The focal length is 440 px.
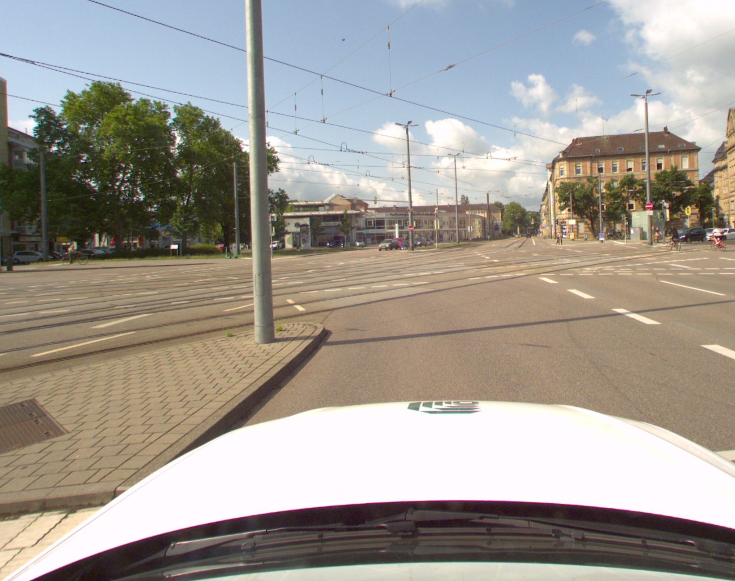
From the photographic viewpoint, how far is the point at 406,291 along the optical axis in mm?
12462

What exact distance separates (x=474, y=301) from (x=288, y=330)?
190 inches

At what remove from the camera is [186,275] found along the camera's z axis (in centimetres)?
2463

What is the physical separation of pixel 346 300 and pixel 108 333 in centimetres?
478

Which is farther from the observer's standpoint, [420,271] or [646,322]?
[420,271]

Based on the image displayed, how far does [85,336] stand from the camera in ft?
27.7

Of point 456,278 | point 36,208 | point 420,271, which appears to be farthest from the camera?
point 36,208

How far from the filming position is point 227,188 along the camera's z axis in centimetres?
5966

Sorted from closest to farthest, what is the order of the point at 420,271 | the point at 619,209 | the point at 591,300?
1. the point at 591,300
2. the point at 420,271
3. the point at 619,209

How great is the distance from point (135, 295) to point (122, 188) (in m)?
43.6

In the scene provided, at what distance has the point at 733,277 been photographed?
13.1 meters

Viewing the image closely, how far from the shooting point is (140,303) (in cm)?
1333

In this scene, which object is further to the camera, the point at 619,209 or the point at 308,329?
the point at 619,209

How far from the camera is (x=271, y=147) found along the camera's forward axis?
6.68 metres

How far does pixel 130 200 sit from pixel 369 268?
50586 millimetres

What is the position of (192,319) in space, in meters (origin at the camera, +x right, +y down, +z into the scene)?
(-3.40, 0.53, 9.66)

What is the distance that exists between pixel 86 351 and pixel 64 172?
5285 centimetres

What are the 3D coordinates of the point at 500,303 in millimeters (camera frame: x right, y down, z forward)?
(3113, 313, 9765)

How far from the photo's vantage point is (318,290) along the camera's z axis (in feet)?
45.3

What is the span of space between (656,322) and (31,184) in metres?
58.1

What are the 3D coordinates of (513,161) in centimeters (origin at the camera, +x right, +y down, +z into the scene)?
(815, -702, 2247)

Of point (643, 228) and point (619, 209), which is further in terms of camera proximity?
point (619, 209)

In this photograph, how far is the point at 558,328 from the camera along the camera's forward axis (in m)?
7.03
